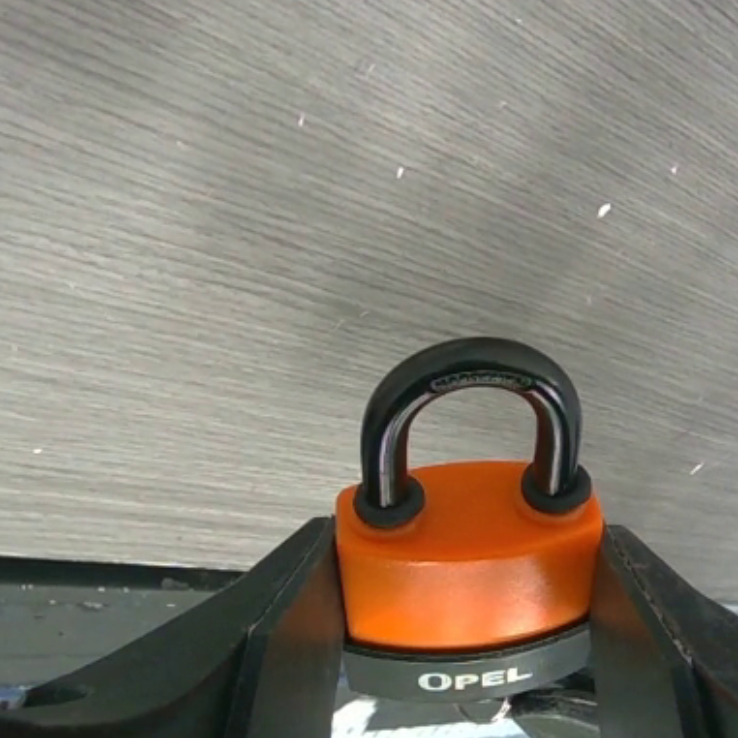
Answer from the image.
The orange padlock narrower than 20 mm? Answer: Nope.
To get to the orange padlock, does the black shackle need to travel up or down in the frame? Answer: down
